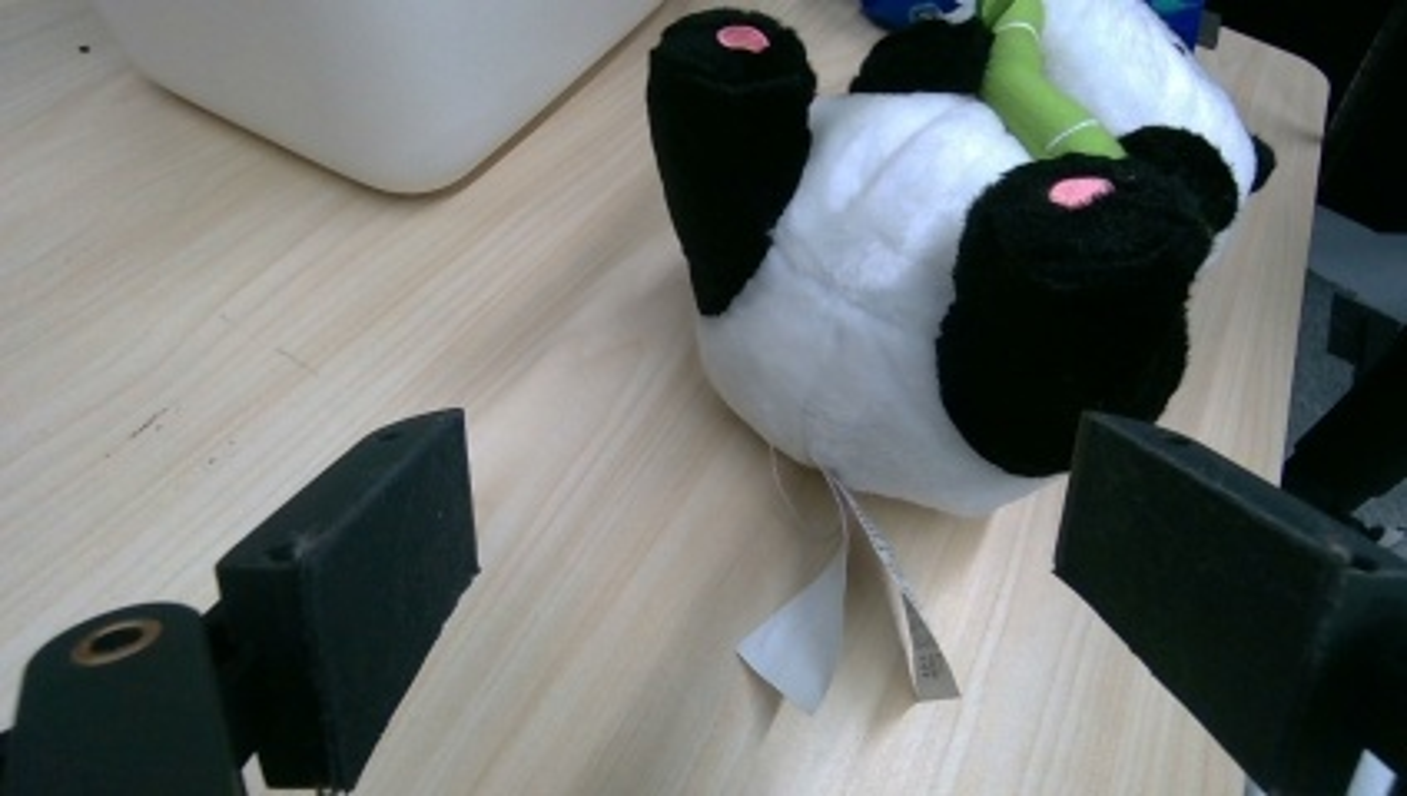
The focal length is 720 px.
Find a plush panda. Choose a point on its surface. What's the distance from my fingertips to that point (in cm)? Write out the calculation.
Where the fingertips would meet: at (764, 446), depth ≈ 11.4 cm
Plush panda: at (1033, 170), depth ≈ 15.7 cm
Ahead = object depth - fingertip depth = 15.7 - 11.4 = 4.3 cm
Right of the fingertips ≈ 6.3 cm
Down from the fingertips ≈ -5.7 cm
Distance = √(ahead² + right² + down²) = √(4.3² + 6.3² + (-5.7)²) = 9.5 cm
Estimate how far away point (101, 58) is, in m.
0.316
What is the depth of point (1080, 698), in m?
0.221
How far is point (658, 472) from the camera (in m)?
0.244
